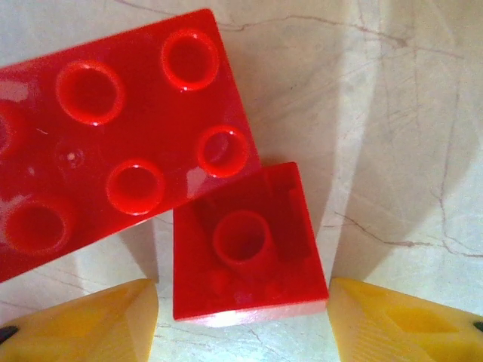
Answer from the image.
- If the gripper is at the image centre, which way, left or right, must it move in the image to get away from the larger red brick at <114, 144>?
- right
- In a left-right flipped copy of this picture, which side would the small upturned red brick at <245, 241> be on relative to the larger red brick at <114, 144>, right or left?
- left
